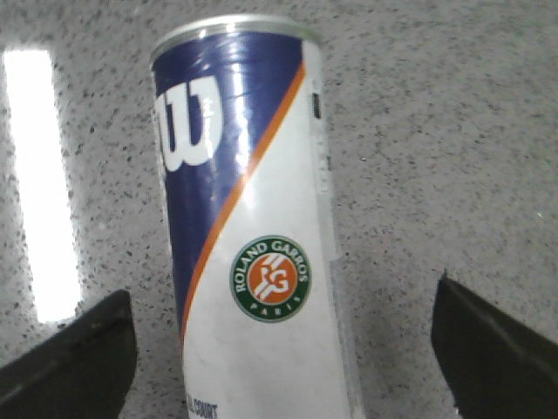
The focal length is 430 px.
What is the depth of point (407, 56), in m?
0.261
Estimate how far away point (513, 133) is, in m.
0.280
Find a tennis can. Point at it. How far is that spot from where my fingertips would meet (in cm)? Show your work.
Where the fingertips would meet: pixel (287, 317), depth ~ 11.7 cm
Tennis can: pixel (268, 349), depth ~ 14.9 cm
Ahead = object depth - fingertip depth = 14.9 - 11.7 = 3.2 cm
Right of the fingertips ~ -0.6 cm
Down from the fingertips ~ 2.0 cm
Straight-line distance = sqrt(ahead**2 + right**2 + down**2) = sqrt(3.2**2 + (-0.6)**2 + 2.0**2) = 3.8 cm
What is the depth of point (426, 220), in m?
0.256
